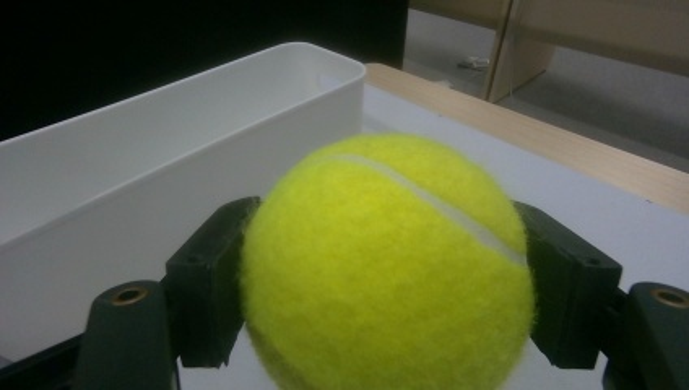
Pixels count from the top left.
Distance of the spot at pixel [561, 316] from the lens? ~2.8 in.
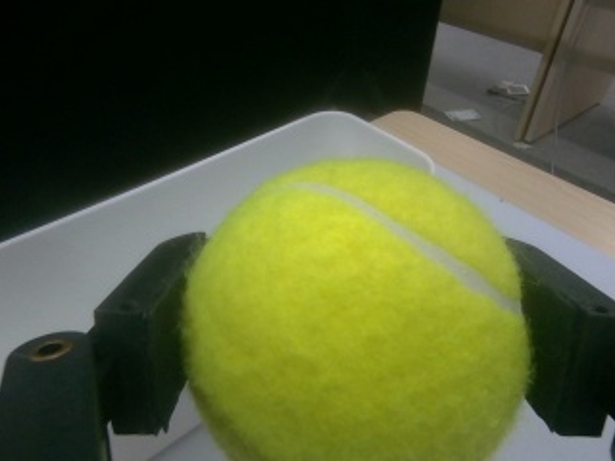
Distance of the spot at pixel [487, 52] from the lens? ~89.5 in.
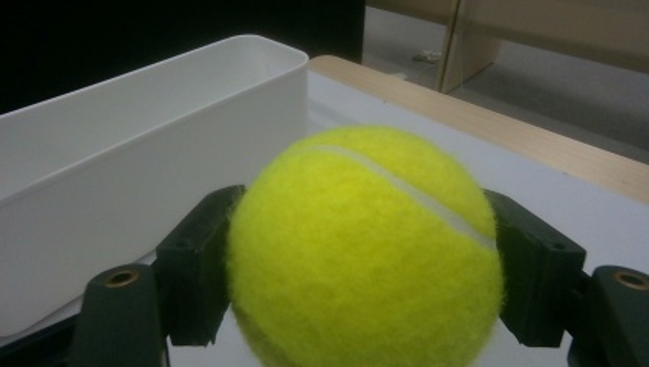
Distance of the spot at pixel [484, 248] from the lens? ~2.7 in.
